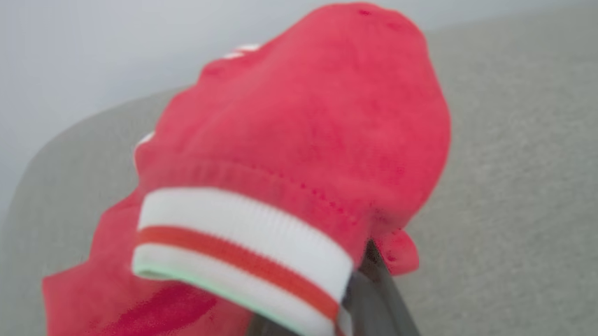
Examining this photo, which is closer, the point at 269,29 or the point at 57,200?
the point at 57,200

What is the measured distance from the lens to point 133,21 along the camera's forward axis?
1.311 feet

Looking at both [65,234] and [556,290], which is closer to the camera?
[556,290]

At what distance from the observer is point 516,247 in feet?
0.612

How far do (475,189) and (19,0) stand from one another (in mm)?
473

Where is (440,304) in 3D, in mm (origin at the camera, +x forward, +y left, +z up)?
(182, -76, -74)

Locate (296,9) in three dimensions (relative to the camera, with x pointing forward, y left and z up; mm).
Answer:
(398, 3, 185)

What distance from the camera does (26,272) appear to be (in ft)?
0.906

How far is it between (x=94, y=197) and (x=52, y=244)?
45 mm

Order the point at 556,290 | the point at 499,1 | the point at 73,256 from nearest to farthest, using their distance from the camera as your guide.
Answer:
the point at 556,290
the point at 73,256
the point at 499,1

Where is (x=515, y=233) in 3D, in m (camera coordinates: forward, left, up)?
(0.191, -0.126, -0.038)

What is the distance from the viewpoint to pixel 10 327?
10.01 inches

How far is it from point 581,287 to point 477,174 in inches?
3.24

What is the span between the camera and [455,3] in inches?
15.78

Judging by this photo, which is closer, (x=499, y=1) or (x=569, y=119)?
(x=569, y=119)

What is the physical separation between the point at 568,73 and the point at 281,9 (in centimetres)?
29.6

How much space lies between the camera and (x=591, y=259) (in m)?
0.174

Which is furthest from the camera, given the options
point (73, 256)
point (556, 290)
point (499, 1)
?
point (499, 1)

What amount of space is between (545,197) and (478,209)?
0.041 m

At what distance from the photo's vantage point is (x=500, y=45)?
280mm

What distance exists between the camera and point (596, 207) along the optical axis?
186mm

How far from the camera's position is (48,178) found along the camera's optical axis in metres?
0.331

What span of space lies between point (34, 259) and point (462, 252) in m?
0.312
